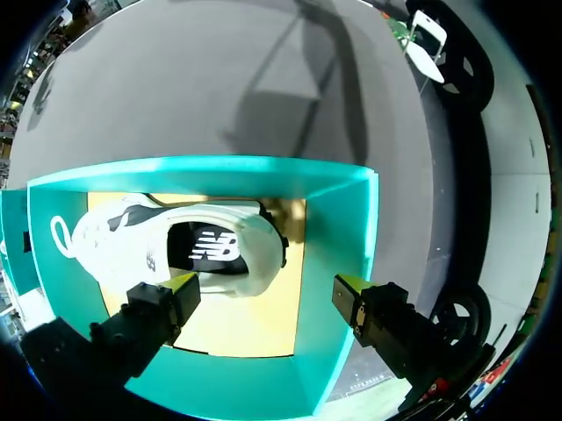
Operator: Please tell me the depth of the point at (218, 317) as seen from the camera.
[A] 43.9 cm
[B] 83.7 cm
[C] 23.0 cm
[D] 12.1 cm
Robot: [C] 23.0 cm
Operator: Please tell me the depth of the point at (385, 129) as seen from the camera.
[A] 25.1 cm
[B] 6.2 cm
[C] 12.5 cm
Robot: [A] 25.1 cm
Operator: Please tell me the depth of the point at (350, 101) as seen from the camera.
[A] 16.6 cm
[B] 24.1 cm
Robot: [B] 24.1 cm
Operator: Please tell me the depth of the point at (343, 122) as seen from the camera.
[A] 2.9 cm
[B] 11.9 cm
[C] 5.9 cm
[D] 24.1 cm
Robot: [D] 24.1 cm
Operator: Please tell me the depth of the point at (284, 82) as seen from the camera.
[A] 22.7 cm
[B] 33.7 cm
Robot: [A] 22.7 cm
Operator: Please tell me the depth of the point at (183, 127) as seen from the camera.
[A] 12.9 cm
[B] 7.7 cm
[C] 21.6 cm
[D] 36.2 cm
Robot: [C] 21.6 cm
